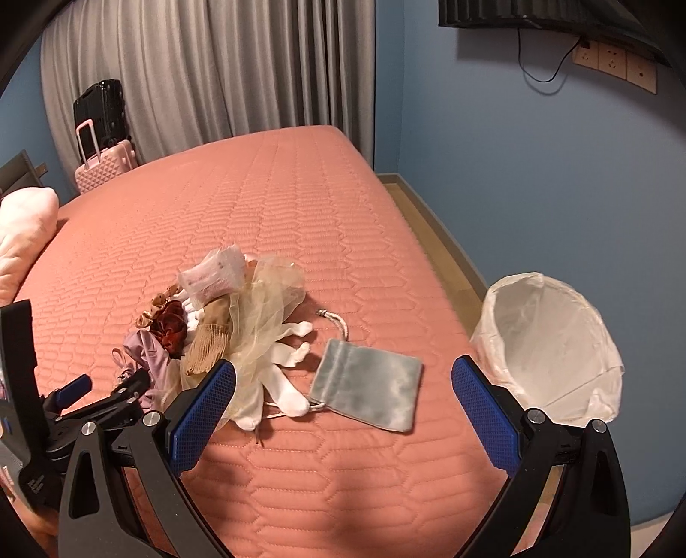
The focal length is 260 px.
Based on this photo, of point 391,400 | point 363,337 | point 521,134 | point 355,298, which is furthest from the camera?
point 521,134

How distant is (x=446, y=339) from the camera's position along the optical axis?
26.6 cm

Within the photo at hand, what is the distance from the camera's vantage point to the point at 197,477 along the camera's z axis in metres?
0.160

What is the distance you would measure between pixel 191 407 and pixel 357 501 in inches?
6.36

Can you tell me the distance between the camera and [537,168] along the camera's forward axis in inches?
21.13

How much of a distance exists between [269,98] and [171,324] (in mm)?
1475

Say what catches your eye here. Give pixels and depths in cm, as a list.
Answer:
- white glove [278,386]: 22.5 cm
- grey pouch [366,394]: 22.1 cm
- bin [552,343]: 32.1 cm

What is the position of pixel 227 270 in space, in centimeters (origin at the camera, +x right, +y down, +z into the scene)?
(-10.8, -1.7, 23.1)

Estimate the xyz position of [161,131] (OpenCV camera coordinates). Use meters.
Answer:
(-1.134, -0.975, 1.147)

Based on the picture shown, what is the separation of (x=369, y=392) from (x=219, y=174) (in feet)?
2.222

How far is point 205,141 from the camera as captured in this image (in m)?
1.267

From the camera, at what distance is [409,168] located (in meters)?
1.433

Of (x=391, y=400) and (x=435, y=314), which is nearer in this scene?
(x=391, y=400)

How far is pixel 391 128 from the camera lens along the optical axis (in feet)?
4.644

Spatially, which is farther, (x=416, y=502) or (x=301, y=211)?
(x=301, y=211)

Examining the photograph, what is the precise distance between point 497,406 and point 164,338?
0.921 feet

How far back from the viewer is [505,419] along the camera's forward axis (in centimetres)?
6.7

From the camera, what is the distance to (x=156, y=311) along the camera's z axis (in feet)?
0.802
